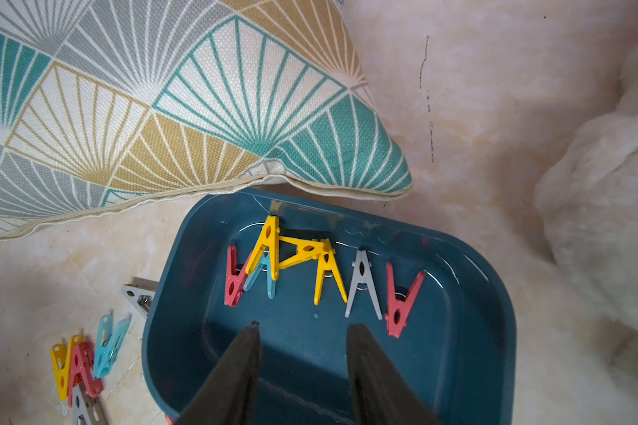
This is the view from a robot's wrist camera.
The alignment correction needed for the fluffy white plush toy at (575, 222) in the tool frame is 159mm right and 20mm up.
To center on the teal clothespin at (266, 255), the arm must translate left.
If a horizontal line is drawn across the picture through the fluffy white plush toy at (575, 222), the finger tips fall below it.
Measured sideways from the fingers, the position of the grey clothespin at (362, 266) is 56mm right.
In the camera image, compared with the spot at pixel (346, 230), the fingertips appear lower.
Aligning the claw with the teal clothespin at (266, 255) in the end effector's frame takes 36mm left and 58mm down.
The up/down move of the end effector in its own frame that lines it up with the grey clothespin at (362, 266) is 54mm down.
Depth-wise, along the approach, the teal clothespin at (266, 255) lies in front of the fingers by 132mm.
